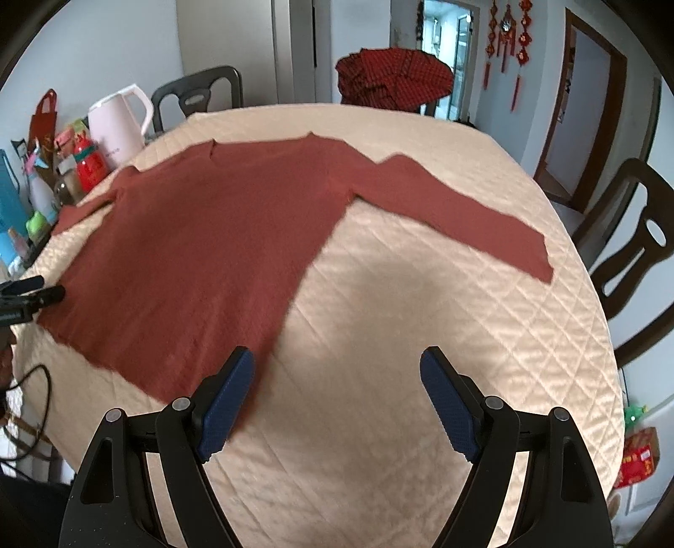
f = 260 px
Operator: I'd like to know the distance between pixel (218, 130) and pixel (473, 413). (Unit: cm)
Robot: 63.5
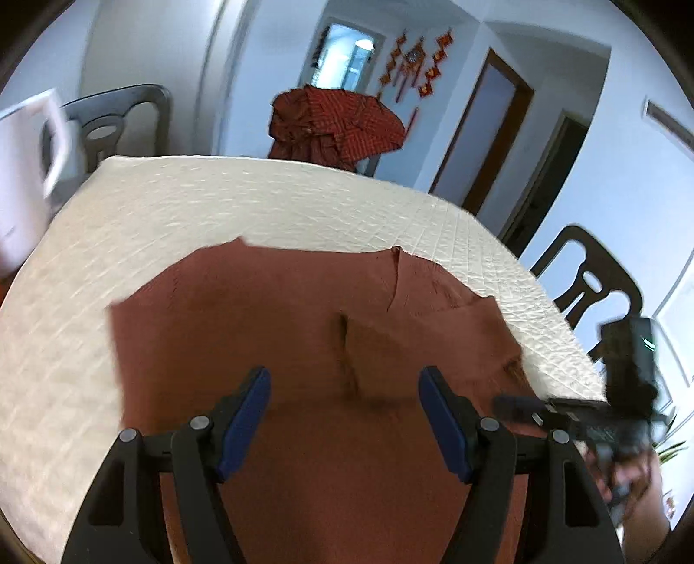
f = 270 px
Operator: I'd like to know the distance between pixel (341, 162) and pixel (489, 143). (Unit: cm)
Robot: 255.9
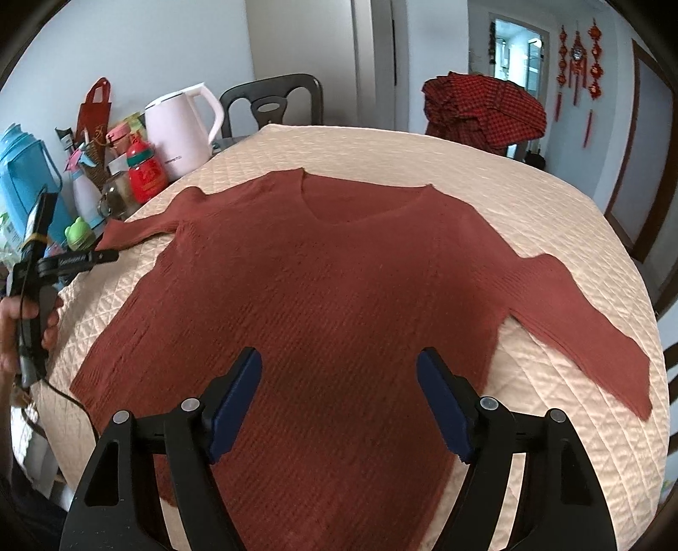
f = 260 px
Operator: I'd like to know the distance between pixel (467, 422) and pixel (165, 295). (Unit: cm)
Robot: 24.8
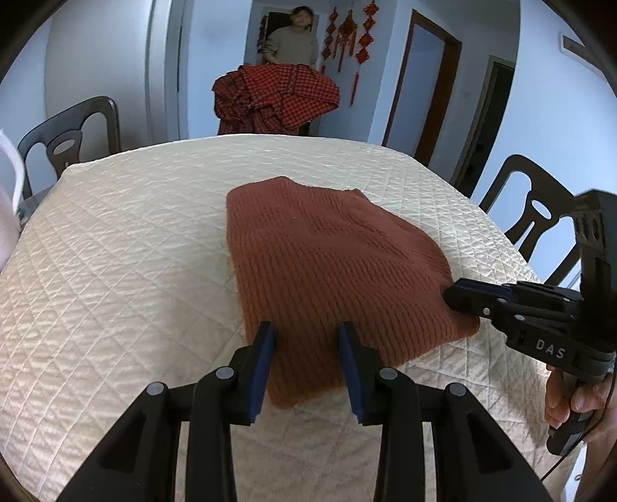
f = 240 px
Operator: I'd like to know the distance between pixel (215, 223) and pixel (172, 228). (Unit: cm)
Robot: 4.9
